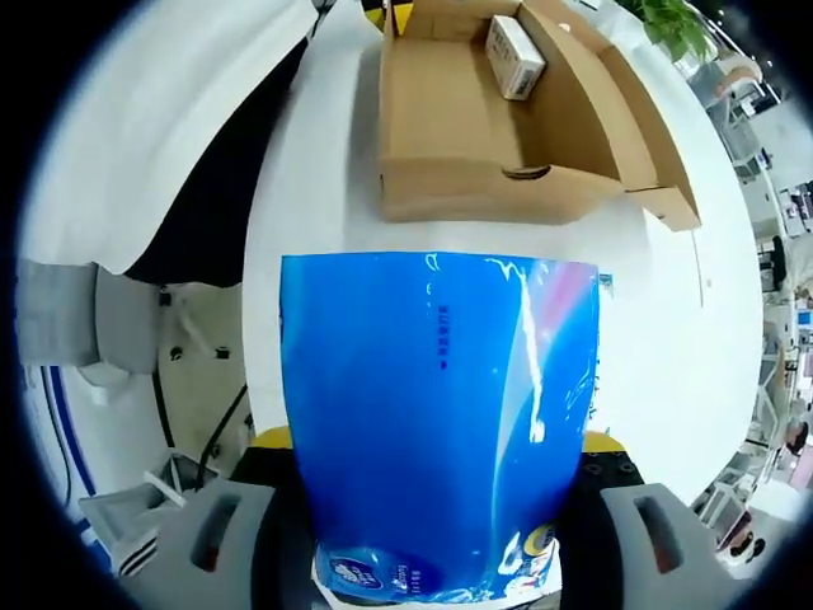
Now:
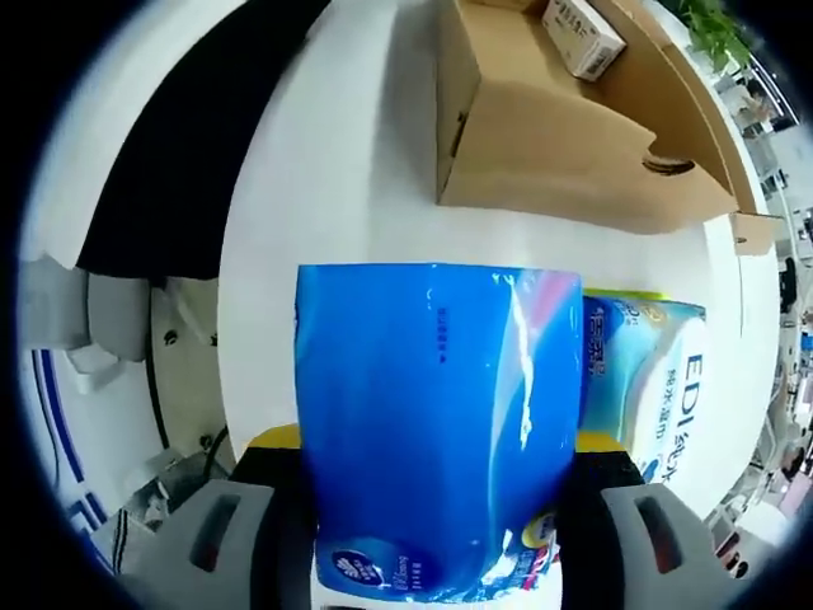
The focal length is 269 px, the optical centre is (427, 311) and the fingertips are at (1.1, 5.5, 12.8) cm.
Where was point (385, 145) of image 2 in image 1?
[352, 179]
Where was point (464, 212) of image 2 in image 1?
[408, 227]
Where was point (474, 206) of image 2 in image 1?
[415, 221]
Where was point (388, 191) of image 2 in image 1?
[354, 215]
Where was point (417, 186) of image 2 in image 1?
[374, 209]
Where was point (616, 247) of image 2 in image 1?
[542, 238]
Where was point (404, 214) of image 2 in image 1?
[365, 231]
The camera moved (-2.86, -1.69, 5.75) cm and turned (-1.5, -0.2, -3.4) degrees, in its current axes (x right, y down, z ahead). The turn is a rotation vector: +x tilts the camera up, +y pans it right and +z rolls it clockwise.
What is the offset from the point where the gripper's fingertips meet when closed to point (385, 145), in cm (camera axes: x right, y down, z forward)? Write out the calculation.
Same point in image 1: (352, 179)
Lens distortion: too large to triangulate
Depth: about 13.3 cm
Right of the camera: about -2.4 cm
Down from the camera: about -9.6 cm
Offset = (right, down, depth) - fingertips = (-2.4, -9.6, 13.3) - (1.1, 5.5, 12.8) = (-3.5, -15.1, 0.5) cm
Between the fingers? no
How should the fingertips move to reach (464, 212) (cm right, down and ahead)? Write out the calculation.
Same point in image 1: (408, 227)
Lens distortion: small
Corrected for the turn = (408, 227) rotated by (1.5, 0.2, 3.4) degrees = (414, 218)
Parallax in x = 414 - 464 = -50 px
Pixels from centre = 414 - 427 = -13 px
Depth = (focal length * move right - pixels from centre * move ahead) / parallax = (269 * (-2.86) - (-13) * 5.75) / (-50) = (-769.34 - (-74.75)) / (-50) = -694.59 / (-50) = 13.9 cm
Right of the camera: about 2.0 cm
Down from the camera: about -5.4 cm
Offset = (right, down, depth) - fingertips = (2.0, -5.4, 13.9) - (1.1, 5.5, 12.8) = (0.9, -10.9, 1.1) cm
Between the fingers? no
